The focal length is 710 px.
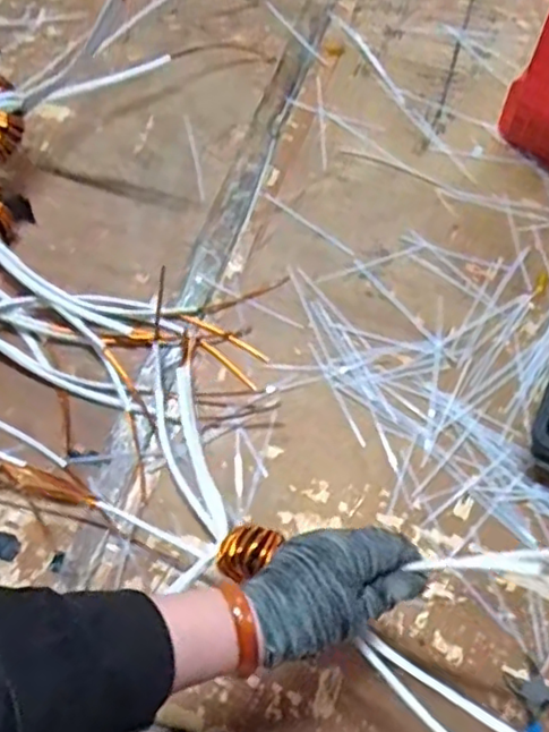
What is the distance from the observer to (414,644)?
572 millimetres

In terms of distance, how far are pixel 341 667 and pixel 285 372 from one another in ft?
0.894

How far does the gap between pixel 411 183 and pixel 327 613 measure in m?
0.493

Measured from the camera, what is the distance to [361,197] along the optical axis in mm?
756

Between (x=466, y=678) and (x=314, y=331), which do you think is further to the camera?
(x=314, y=331)

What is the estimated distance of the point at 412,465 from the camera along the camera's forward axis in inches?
24.88

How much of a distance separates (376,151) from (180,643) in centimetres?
56.8

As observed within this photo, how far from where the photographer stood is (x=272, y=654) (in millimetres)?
414

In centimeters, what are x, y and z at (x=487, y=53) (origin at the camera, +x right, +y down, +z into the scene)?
(23.5, -33.5, 82.7)

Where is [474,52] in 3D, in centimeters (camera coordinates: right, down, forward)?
(22.2, -33.8, 83.1)

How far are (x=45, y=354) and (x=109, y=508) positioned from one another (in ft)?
0.564

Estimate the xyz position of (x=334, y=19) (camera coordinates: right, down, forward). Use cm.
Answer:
(6.8, -37.7, 84.9)

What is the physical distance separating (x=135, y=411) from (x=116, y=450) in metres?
0.040

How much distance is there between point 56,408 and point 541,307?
47.4 centimetres

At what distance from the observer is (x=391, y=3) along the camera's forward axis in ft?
2.829

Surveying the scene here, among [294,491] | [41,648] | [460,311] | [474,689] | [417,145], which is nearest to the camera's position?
[41,648]

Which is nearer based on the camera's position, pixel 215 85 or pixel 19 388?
pixel 19 388

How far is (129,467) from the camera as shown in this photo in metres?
0.642

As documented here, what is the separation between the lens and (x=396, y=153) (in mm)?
777

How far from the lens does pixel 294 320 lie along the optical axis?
702 mm

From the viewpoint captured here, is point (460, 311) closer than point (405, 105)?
Yes

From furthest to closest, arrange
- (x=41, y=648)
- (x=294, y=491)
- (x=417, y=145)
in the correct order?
(x=417, y=145), (x=294, y=491), (x=41, y=648)

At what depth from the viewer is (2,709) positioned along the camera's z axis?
1.057 ft
